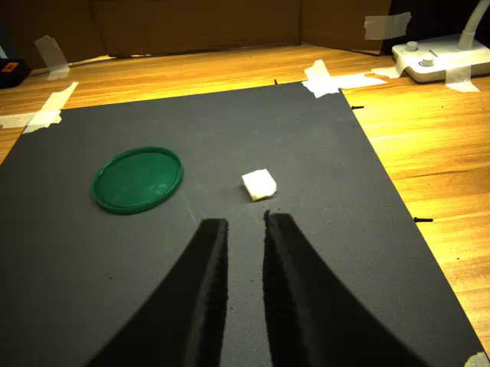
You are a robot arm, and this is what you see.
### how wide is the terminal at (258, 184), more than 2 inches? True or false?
False.

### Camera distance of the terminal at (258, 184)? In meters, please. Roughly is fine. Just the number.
0.35

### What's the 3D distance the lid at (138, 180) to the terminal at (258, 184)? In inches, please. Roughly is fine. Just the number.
4

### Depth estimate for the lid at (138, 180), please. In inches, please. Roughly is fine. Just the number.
15

